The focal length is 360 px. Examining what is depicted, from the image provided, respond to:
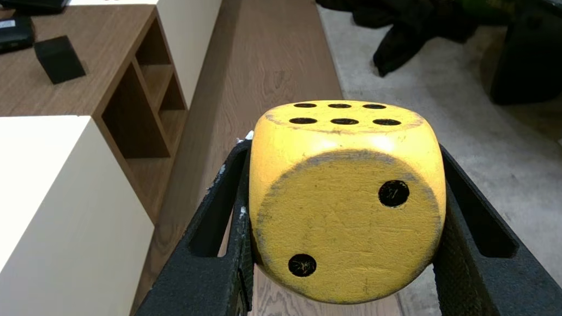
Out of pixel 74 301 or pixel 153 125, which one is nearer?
pixel 74 301

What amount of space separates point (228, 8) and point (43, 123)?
1.31 meters

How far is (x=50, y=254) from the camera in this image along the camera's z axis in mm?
426

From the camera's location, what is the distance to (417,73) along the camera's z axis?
1229 mm

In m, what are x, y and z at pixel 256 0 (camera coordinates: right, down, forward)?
(-0.114, -0.736, 1.700)

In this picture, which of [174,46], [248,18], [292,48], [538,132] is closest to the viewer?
[174,46]

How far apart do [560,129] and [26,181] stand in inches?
49.69

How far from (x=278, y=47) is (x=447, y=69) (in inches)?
24.90

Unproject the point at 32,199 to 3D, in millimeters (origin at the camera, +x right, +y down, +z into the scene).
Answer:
(-276, 46, 416)

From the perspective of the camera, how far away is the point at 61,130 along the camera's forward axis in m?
0.49

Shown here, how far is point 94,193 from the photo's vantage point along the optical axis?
20.21 inches

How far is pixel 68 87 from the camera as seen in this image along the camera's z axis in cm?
55.5

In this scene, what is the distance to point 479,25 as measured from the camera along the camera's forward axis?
142.9 cm

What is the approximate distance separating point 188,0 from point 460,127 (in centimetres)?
84.9

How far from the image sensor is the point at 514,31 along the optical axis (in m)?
0.92

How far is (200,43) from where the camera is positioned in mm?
1098

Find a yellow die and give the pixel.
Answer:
(346,196)

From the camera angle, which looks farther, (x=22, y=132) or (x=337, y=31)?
(x=337, y=31)
